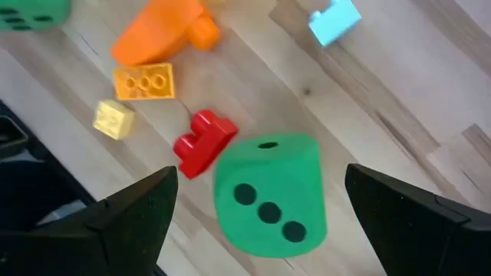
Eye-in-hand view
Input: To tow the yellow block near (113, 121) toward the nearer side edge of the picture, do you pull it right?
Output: no
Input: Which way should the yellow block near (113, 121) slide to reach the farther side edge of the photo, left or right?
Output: right
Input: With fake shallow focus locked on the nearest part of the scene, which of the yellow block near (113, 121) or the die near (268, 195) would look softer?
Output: the yellow block
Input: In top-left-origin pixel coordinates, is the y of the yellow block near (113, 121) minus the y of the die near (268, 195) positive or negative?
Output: negative
